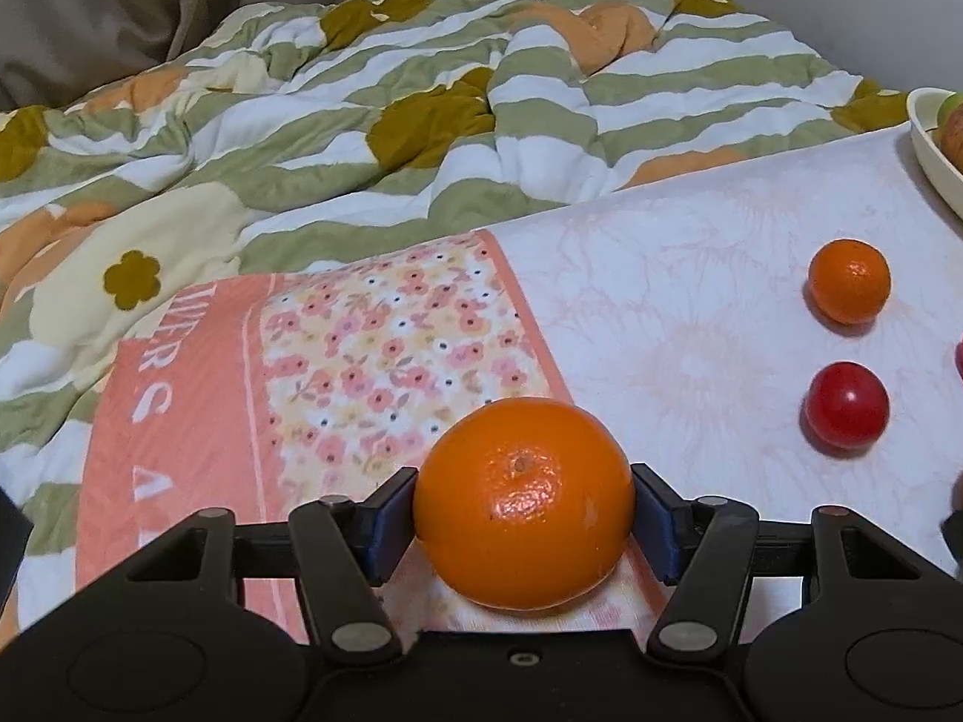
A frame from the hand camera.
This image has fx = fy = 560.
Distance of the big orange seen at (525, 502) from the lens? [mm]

121 millimeters

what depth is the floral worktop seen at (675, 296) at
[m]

0.223 meters

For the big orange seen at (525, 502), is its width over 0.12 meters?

No

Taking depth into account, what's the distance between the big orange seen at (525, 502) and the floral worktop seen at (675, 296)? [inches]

5.2 inches

